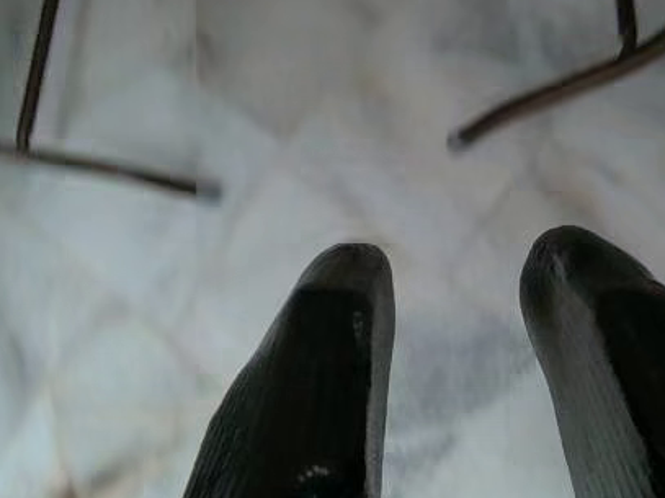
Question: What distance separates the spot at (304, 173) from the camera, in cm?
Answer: ~86.4 cm

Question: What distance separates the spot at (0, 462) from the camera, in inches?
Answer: ~36.2 in

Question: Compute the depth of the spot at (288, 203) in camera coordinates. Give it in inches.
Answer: ~34.0 in

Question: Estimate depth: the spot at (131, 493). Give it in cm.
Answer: ~84.5 cm

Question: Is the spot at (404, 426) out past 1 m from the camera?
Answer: nope

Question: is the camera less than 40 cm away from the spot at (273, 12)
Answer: nope

